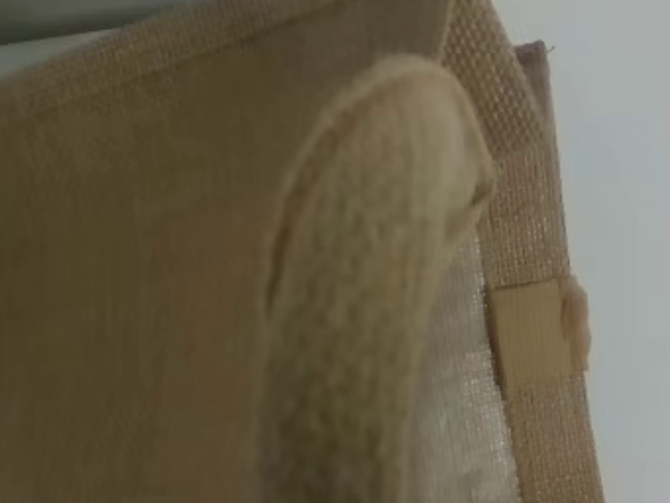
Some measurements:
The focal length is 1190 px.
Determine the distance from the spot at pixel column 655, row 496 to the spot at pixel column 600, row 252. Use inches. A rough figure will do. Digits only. 4
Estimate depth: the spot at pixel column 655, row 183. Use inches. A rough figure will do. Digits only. 21
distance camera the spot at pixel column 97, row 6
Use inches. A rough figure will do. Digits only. 21
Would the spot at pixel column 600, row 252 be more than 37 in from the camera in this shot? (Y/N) N
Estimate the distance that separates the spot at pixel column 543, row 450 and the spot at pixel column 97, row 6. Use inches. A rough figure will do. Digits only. 10
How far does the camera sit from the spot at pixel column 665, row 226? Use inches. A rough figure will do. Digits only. 20
